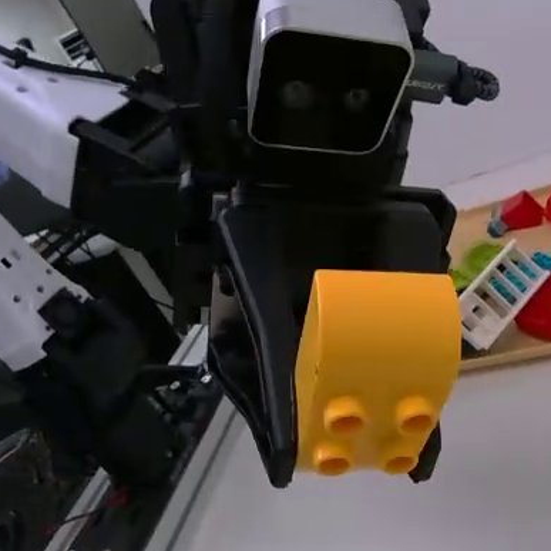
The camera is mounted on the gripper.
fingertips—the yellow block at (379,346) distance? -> 2.8 centimeters
